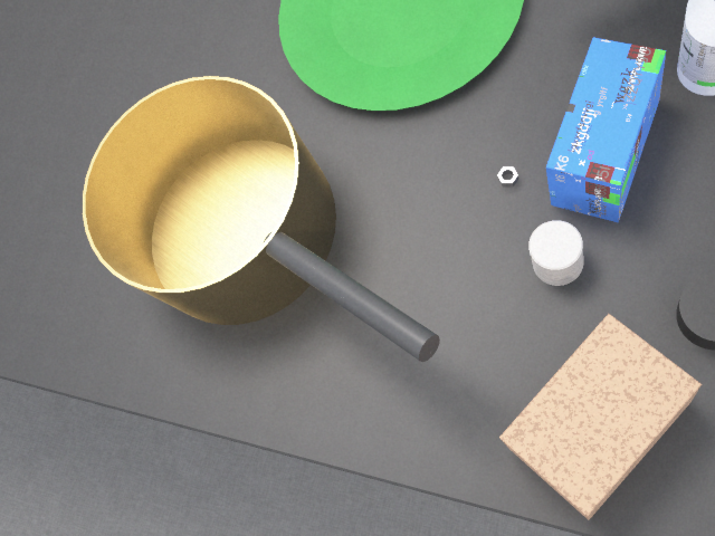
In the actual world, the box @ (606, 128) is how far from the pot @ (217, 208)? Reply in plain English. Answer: The distance from the box @ (606, 128) to the pot @ (217, 208) is 377 mm.
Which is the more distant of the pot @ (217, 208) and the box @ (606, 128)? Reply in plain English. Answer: Out of the pot @ (217, 208) and the box @ (606, 128), the one further from the camera is the pot.
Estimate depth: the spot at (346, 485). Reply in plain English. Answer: The spot at (346, 485) sits 1429 mm from the camera.
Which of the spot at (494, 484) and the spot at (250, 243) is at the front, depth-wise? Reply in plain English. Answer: Of the spot at (494, 484) and the spot at (250, 243), nearest the camera position is the spot at (494, 484).
